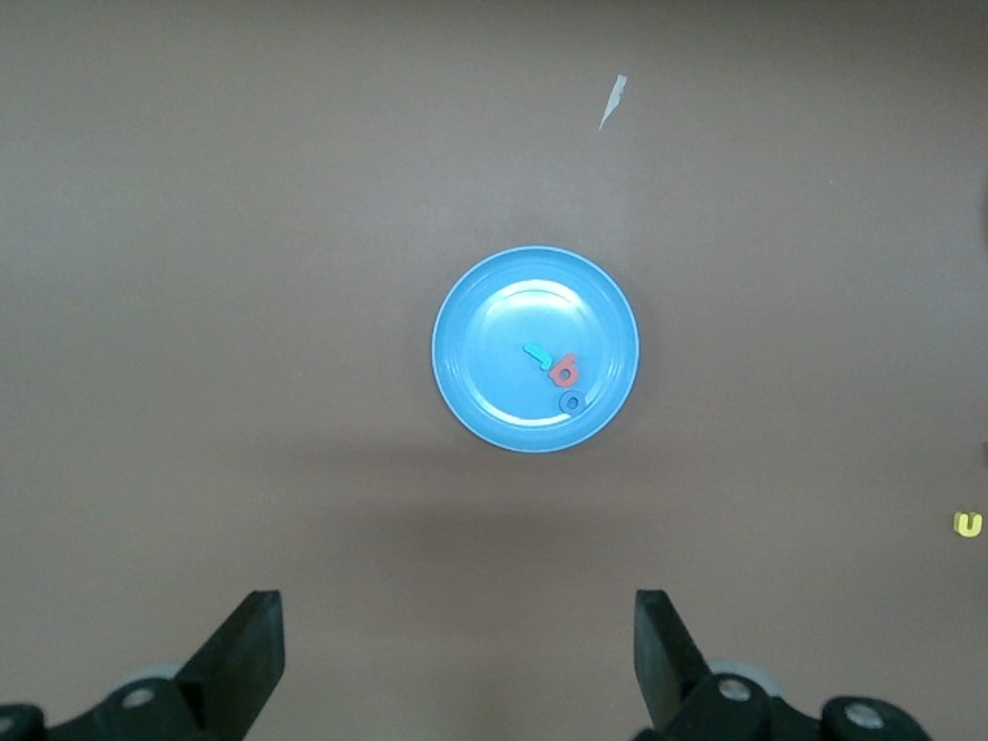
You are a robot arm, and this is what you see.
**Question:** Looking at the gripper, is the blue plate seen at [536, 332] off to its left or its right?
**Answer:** right

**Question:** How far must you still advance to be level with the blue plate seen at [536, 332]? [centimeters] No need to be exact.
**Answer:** 43

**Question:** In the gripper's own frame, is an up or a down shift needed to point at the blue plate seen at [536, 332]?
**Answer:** up

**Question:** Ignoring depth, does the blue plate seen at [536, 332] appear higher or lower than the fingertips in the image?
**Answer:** higher

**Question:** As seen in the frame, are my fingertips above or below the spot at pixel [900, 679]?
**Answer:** above

